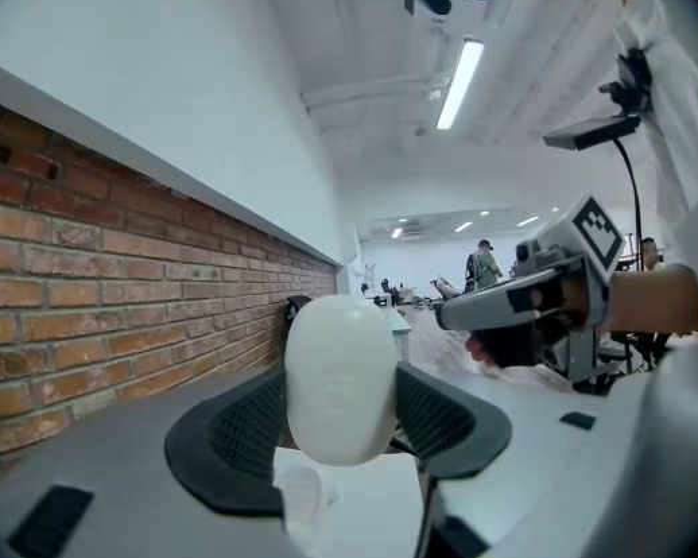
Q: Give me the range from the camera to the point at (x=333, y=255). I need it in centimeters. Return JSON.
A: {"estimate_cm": 219.7}
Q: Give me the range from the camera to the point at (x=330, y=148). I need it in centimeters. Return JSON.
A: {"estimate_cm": 257.5}
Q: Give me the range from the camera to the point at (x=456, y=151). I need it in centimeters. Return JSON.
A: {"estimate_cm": 297.6}
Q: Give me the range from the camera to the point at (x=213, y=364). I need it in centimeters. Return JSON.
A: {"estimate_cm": 56.5}
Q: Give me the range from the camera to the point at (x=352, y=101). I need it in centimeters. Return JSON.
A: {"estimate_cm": 146.0}
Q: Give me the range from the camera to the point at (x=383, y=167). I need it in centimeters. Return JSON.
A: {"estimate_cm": 305.9}
